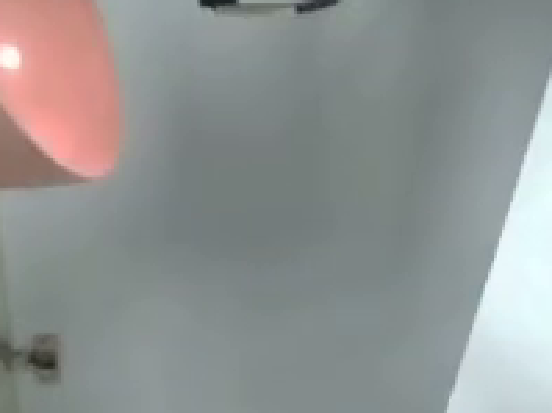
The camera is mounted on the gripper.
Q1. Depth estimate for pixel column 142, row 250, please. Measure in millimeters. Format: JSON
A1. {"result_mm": 731}

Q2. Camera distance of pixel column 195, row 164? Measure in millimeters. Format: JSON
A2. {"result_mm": 688}

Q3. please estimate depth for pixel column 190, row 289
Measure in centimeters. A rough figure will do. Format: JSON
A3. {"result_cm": 76}

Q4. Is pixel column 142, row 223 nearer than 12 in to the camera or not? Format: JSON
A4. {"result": false}

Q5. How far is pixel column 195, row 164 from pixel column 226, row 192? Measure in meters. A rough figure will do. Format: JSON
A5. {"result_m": 0.03}

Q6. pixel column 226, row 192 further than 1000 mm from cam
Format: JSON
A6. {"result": false}

